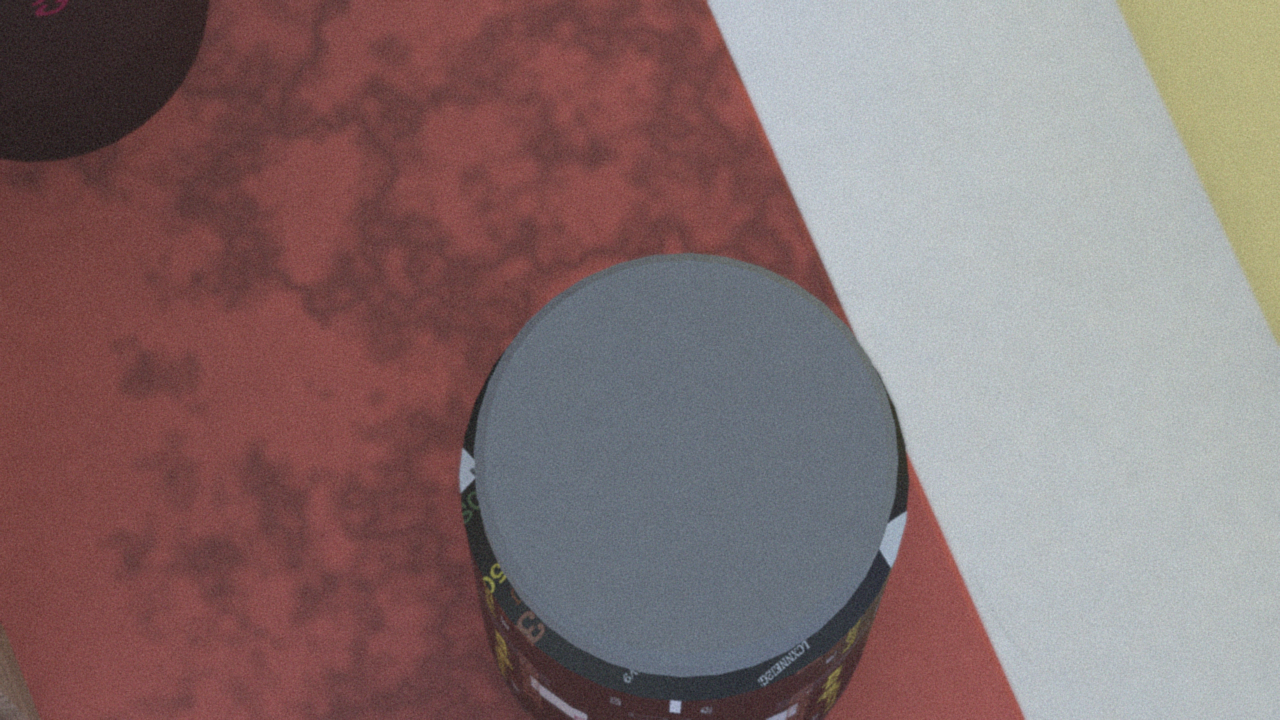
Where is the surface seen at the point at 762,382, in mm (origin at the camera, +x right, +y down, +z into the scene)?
(22, 4, 692)

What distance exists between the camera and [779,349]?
694mm

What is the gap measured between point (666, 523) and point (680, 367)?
0.029 meters

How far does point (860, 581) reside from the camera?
693 mm

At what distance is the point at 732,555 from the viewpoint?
68.4cm

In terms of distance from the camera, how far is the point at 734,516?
2.250 ft

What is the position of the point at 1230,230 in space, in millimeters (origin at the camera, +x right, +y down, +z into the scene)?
(268, -59, 1729)

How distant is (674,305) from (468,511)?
0.055 meters

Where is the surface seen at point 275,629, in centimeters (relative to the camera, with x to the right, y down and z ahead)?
(-7.8, 5.8, 81.5)

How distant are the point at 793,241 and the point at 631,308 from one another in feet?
0.482

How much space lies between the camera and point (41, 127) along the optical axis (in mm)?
818

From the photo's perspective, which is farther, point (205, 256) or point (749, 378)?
point (205, 256)

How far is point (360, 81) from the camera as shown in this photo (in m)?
0.846

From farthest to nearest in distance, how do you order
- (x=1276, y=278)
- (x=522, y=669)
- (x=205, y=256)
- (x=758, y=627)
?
(x=1276, y=278) → (x=205, y=256) → (x=522, y=669) → (x=758, y=627)

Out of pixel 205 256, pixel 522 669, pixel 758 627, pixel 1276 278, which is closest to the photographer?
pixel 758 627

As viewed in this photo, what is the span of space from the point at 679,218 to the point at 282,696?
13.6cm

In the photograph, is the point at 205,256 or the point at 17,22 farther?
the point at 205,256

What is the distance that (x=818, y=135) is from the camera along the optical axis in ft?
5.744

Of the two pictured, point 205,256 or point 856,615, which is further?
point 205,256

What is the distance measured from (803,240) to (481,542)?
0.529 ft

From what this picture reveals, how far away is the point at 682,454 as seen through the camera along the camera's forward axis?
68.9 centimetres

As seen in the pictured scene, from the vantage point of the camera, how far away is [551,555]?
0.684 meters
